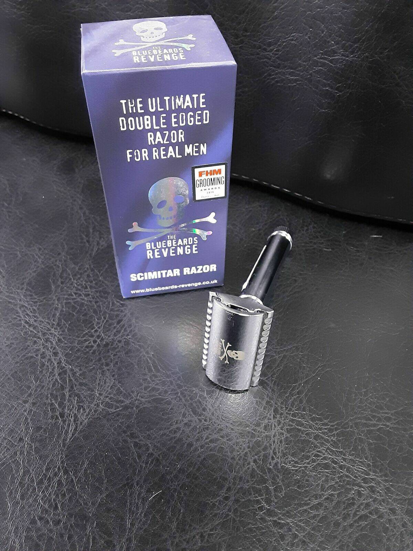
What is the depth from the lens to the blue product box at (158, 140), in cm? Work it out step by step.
Edge pixels: (154, 19), (179, 291)
True size across the line of sight ~ 12.3 cm
Size in pixels = sqrt((179 - 154)**2 + (291 - 19)**2) = 273 px
Focal length ~ 440 px
Distance from the camera = focal length * true size / size in pixels = 440 * 12.3 / 273 = 19.8 cm
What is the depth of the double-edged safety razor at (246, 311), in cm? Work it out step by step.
Edge pixels: (277, 228), (237, 391)
True size across the line of sight ~ 8.0 cm
Size in pixels = sqrt((277 - 237)**2 + (391 - 228)**2) = 168 px
Distance from the camera = focal length * true size / size in pixels = 440 * 8.0 / 168 = 21.0 cm
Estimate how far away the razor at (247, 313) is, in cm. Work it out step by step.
Edge pixels: (279, 227), (238, 391)
True size across the line of sight ~ 8.1 cm
Size in pixels = sqrt((279 - 238)**2 + (391 - 227)**2) = 169 px
Distance from the camera = focal length * true size / size in pixels = 440 * 8.1 / 169 = 21.1 cm
